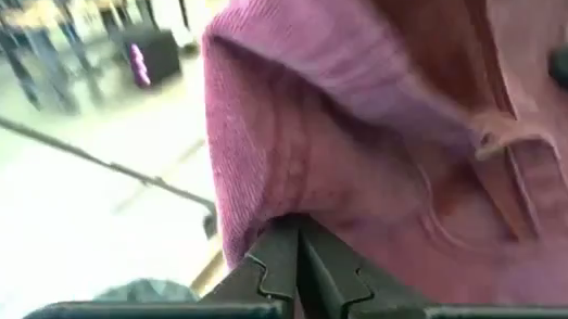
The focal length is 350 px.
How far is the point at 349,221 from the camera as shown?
0.386ft

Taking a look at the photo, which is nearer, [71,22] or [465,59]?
[465,59]

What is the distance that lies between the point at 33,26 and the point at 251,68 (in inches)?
152.08

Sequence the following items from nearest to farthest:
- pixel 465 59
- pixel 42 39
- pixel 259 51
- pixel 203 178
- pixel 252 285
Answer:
pixel 252 285
pixel 259 51
pixel 465 59
pixel 203 178
pixel 42 39

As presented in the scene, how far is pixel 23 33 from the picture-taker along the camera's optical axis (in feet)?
10.443

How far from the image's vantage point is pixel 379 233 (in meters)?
0.126

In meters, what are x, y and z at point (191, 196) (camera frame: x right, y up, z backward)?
(-0.581, -0.236, -2.182)

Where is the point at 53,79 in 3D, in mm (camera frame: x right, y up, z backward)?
(-2252, 781, -3344)

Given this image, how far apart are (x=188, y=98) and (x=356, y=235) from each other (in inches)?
137.79

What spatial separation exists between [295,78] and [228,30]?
0.079ft

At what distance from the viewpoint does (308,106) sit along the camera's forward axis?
0.351ft

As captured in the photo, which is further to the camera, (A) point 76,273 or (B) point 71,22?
(B) point 71,22

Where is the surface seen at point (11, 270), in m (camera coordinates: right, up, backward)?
(-1.434, -0.585, -1.750)

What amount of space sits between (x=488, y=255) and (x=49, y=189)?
2781 mm

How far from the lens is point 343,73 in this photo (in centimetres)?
10.0

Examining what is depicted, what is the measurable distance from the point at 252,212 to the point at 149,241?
6.496 ft

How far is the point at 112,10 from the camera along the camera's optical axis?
3.384 m

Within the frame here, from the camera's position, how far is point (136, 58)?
11.308 feet

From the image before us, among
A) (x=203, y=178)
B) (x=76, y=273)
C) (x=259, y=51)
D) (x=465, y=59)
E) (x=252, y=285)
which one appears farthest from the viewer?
(x=203, y=178)

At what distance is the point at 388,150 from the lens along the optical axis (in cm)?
12.4

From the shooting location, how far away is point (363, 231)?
12.2 cm

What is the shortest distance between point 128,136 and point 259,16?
3.085 metres

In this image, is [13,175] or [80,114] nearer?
[13,175]
